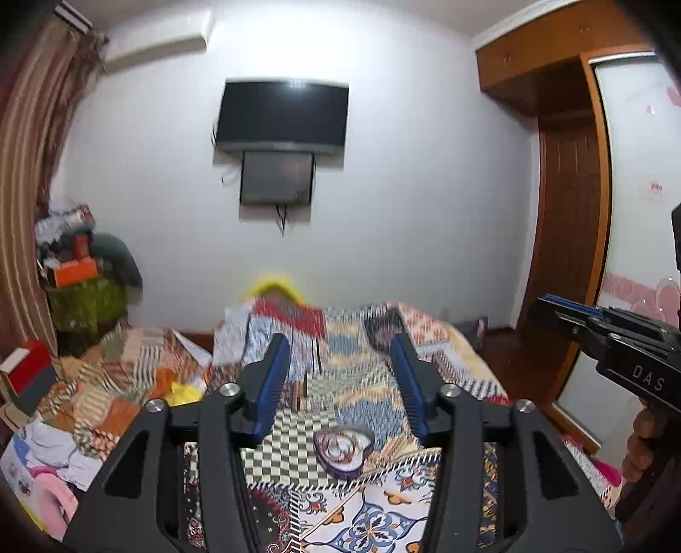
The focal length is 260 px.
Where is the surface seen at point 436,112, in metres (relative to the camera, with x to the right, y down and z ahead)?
(0.657, -1.112, 1.466)

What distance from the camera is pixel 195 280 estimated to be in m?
1.428

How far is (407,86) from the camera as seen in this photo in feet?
4.532

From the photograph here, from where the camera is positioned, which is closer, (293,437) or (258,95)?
(293,437)

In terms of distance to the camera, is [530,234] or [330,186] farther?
[530,234]

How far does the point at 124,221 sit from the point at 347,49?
182.1 centimetres

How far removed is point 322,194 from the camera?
4.825ft

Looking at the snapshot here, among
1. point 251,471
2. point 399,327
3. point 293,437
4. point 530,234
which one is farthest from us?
point 530,234

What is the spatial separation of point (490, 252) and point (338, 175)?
1.315 meters

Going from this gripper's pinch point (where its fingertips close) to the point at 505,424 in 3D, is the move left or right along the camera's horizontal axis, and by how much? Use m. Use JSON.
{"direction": "right", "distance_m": 0.058}

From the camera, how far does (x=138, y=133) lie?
1.096m

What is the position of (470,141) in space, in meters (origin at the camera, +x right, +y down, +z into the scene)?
(0.939, -0.967, 1.566)

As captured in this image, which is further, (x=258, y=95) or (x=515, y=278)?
(x=515, y=278)

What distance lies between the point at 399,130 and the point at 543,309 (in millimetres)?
1631

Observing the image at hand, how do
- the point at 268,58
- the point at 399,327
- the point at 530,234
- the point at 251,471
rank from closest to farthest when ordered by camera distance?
the point at 251,471 → the point at 399,327 → the point at 268,58 → the point at 530,234

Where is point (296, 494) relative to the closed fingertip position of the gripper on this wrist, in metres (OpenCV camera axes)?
(-0.065, 0.286, 0.144)

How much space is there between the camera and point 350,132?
4.608ft

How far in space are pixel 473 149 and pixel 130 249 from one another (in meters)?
2.455

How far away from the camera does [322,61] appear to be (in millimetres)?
1237

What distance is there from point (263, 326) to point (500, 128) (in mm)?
2201

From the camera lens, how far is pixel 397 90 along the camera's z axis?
4.523 ft

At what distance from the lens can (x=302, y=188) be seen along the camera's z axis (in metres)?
1.369

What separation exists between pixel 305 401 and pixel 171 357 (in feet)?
2.114

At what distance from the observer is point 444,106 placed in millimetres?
1464

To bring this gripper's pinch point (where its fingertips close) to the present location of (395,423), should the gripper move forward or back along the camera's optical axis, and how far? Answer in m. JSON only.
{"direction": "forward", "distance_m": 0.291}

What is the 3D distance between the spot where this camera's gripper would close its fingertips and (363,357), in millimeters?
642

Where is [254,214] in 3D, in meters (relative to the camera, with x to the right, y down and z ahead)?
(-0.499, -0.343, 1.418)
